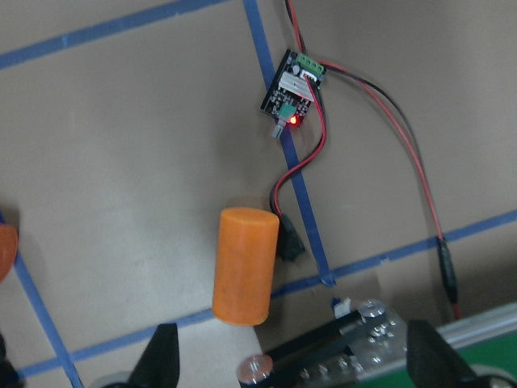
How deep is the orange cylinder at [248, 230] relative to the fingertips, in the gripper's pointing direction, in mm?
115

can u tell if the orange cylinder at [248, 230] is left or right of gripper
left

